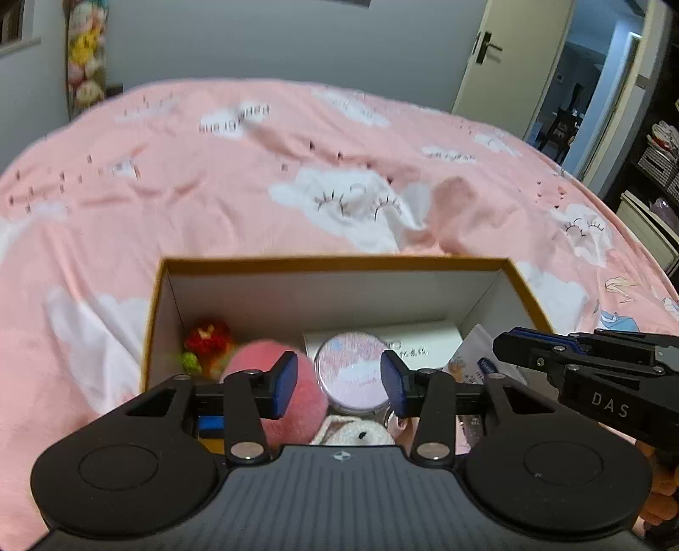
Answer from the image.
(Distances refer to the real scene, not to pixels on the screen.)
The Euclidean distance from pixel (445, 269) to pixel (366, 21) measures 77 in.
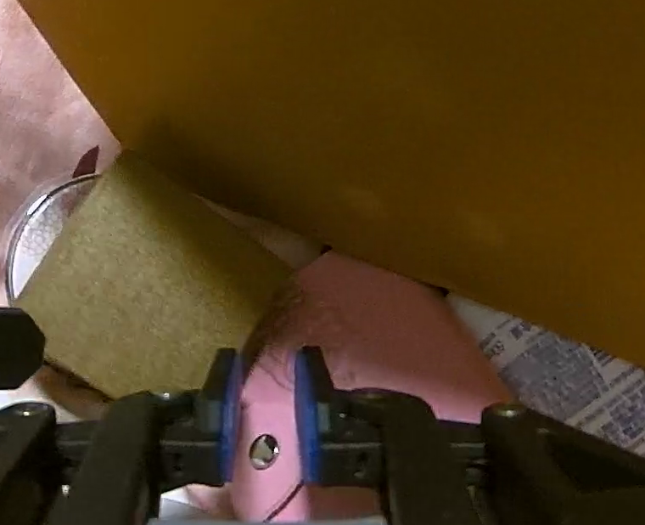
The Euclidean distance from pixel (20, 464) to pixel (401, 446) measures 2 in.
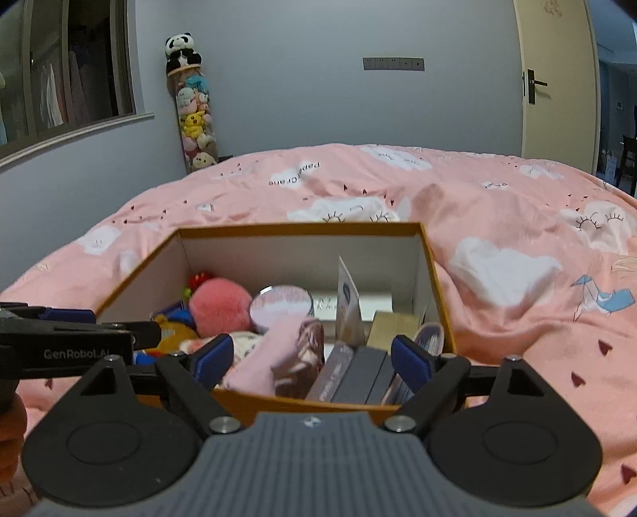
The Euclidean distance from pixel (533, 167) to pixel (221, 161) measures 85 in.
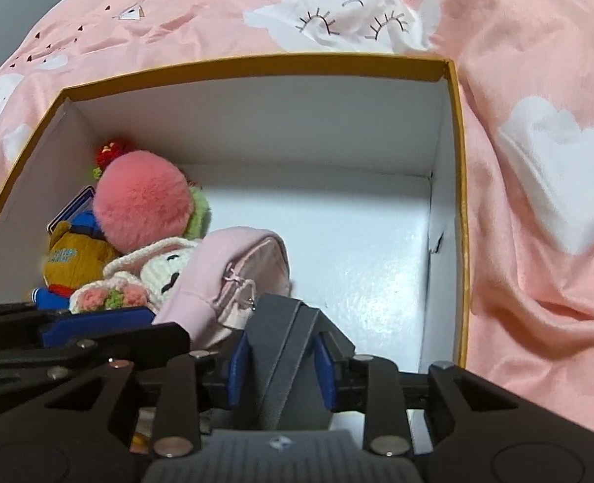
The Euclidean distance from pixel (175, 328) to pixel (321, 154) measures 7 in.
